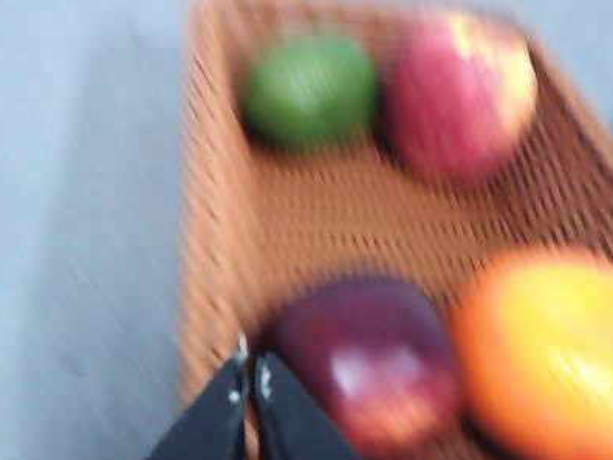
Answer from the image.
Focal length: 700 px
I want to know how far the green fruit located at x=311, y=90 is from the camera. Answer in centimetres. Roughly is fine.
33 cm
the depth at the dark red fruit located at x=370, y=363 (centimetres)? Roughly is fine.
21 cm
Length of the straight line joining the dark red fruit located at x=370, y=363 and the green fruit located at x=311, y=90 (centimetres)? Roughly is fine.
16 cm
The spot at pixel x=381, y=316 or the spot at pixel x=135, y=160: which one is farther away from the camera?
The spot at pixel x=135, y=160
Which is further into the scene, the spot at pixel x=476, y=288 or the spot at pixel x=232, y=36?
The spot at pixel x=232, y=36
